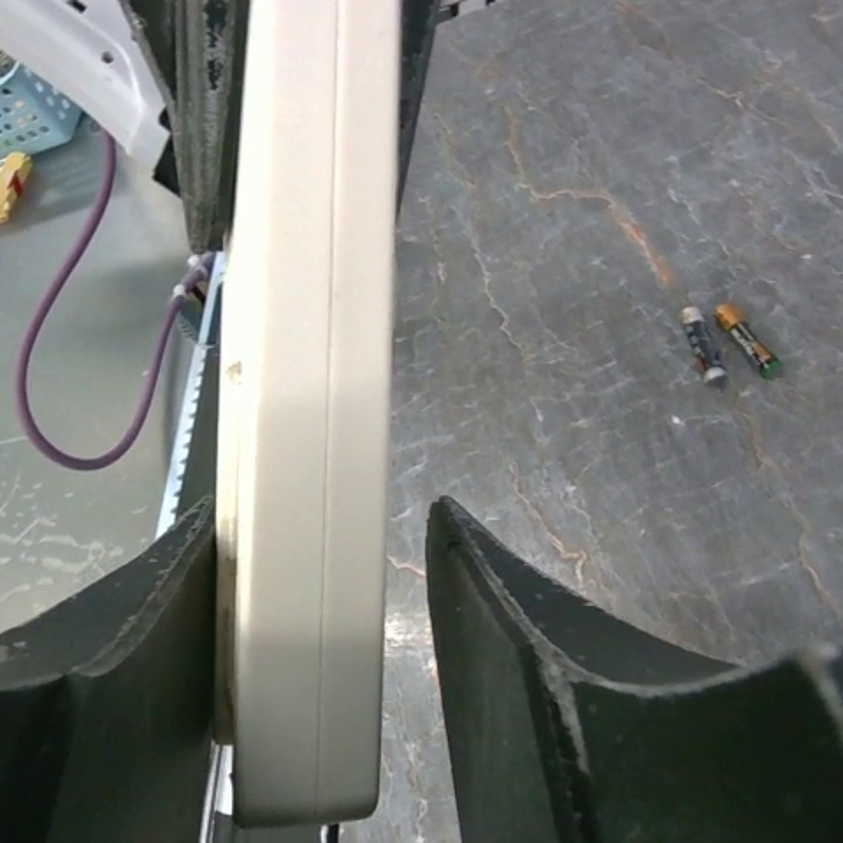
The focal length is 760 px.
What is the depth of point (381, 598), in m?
0.096
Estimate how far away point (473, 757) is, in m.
0.105
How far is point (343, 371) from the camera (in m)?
0.096
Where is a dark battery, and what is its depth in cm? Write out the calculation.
Pixel: (694, 329)
Edges: (685, 308), (719, 385)
Apparent size = √((719 - 685)² + (385 - 308)²) = 84 px
Actual size ≈ 4.2 cm
Distance = focal length · actual size / apparent size = 760 · 4.2 / 84 = 38.0 cm
